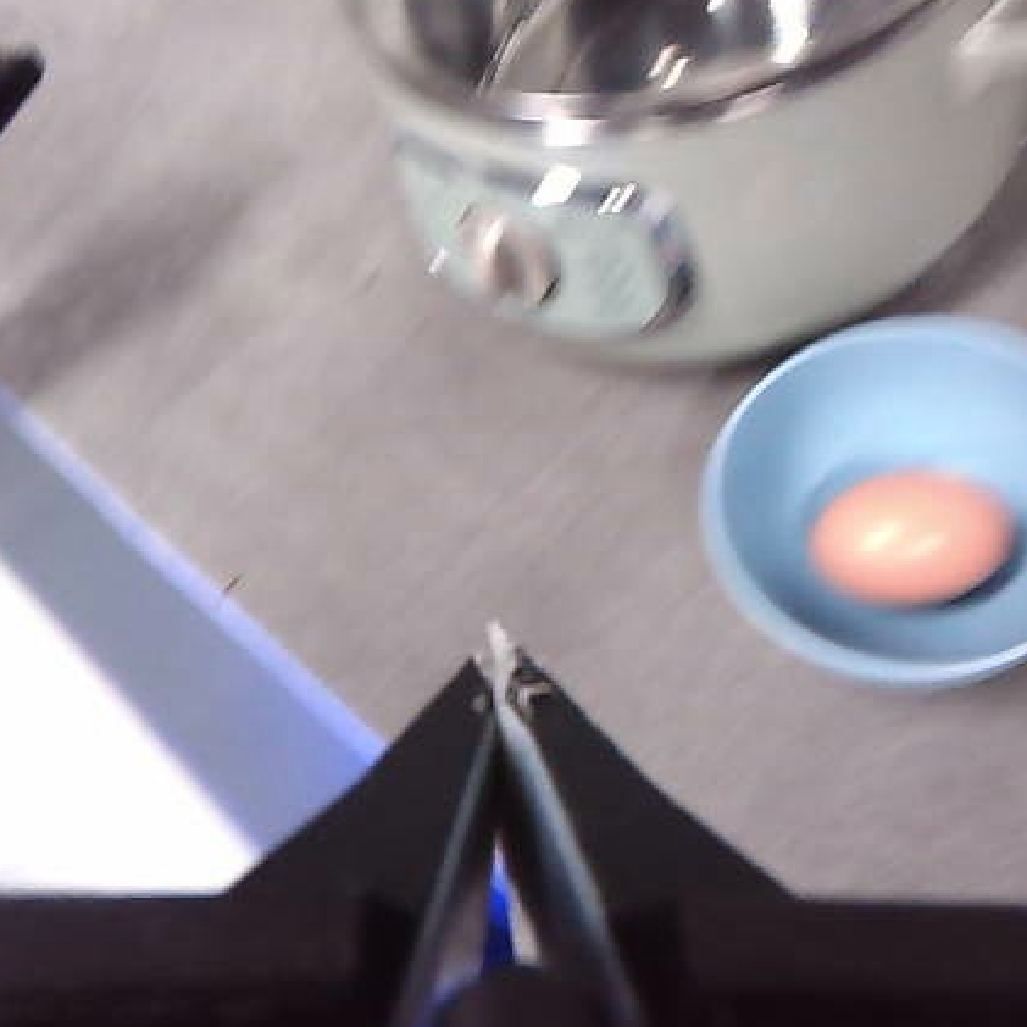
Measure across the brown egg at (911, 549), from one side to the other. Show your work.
Actual size ≈ 4.5 cm
Opposite edges: (911, 469), (911, 608)
Apparent size = 608 - 469 = 139 px
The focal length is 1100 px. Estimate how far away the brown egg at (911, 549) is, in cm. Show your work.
Distance from the camera = focal length * actual size / apparent size = 1100 * 4.5 / 139 = 35.6 cm
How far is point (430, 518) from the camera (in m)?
0.44
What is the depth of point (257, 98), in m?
0.61
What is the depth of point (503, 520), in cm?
43.3
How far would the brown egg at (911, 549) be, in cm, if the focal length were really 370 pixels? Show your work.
Distance from the camera = focal length * actual size / apparent size = 370 * 4.5 / 139 = 12.0 cm
